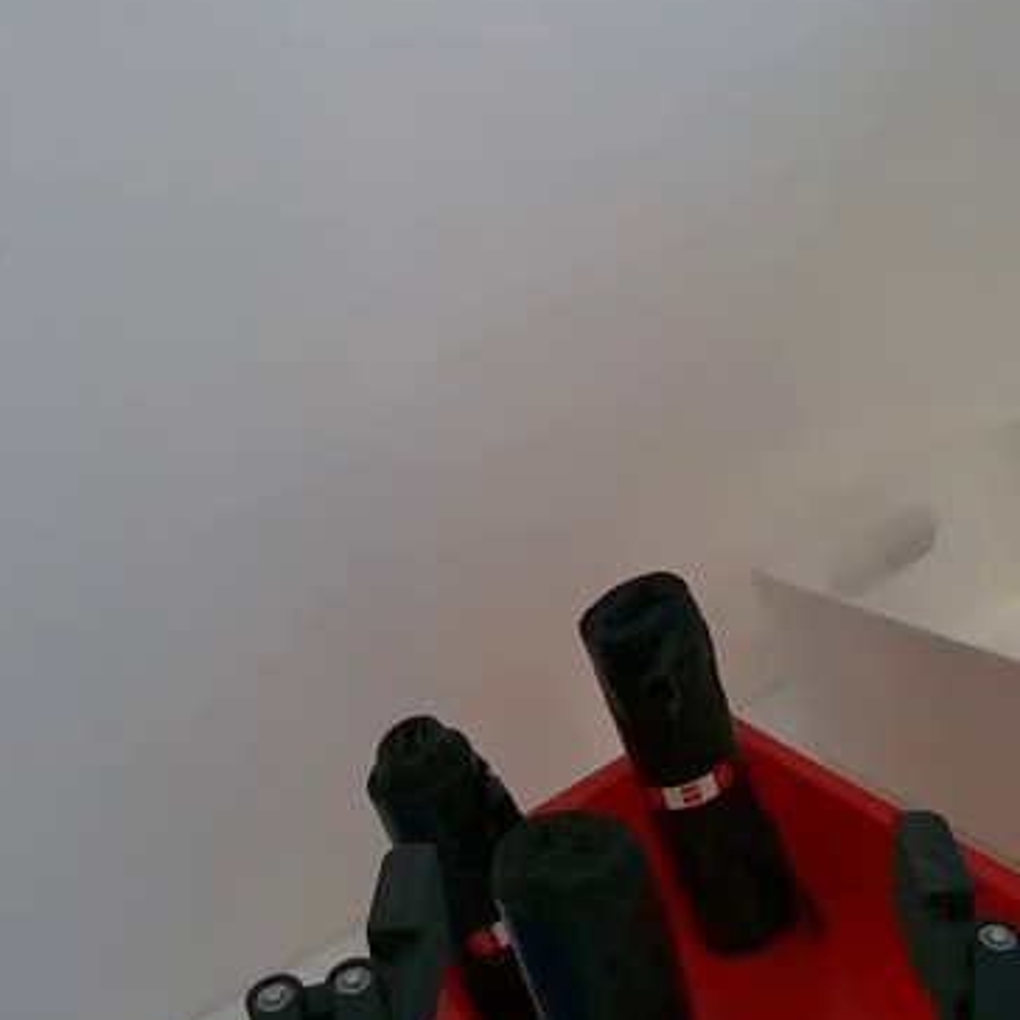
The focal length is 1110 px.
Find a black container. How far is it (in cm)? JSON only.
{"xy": [595, 954], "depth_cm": 27.6}
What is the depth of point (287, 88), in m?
0.460
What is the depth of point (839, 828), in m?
0.427
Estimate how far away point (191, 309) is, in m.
0.457
